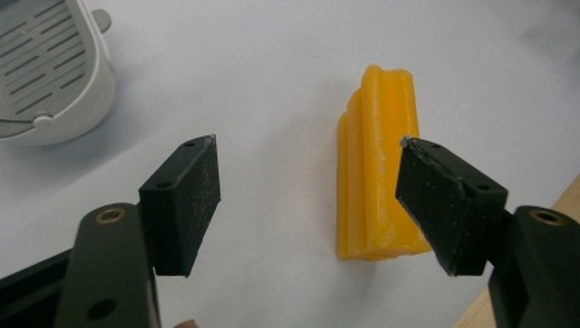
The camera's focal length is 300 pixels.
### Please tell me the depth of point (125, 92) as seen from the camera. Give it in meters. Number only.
0.228

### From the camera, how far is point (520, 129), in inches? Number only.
10.3

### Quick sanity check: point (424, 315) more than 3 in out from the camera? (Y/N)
Y.

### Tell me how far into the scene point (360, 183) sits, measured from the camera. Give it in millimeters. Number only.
165

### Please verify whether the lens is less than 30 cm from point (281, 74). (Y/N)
Y.

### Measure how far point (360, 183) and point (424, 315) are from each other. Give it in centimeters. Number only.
10.2

